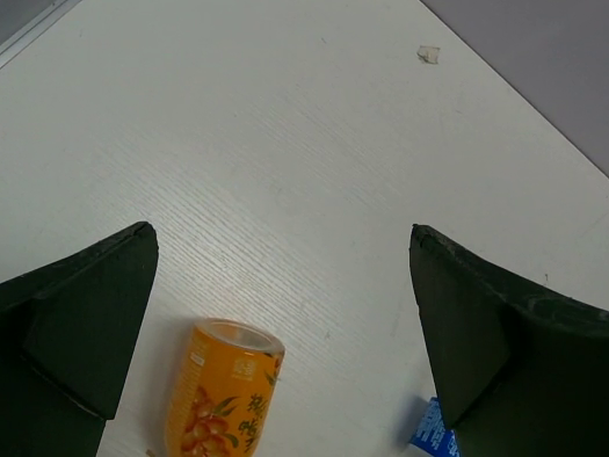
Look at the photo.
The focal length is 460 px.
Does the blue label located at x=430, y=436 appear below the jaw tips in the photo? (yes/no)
yes
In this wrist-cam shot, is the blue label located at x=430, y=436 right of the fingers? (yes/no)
yes
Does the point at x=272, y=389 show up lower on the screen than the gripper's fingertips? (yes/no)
yes
